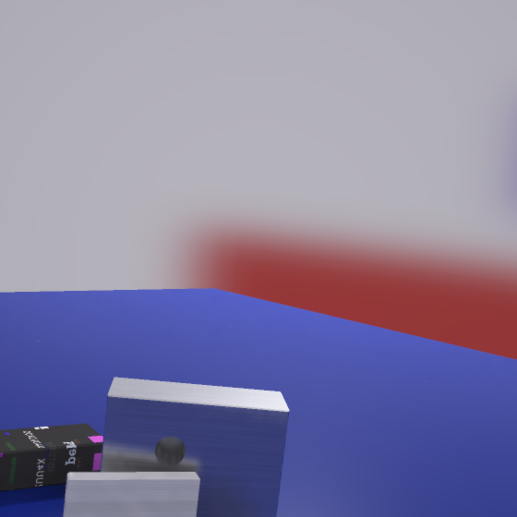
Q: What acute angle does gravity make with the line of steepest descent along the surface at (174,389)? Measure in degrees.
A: 90
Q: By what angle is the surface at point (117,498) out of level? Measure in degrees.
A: 90
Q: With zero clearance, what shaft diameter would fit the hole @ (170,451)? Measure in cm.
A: 1.2
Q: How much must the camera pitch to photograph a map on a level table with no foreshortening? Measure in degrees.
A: 85
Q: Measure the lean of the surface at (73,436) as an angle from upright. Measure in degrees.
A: 90
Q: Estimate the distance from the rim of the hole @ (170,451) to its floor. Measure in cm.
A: 1.5
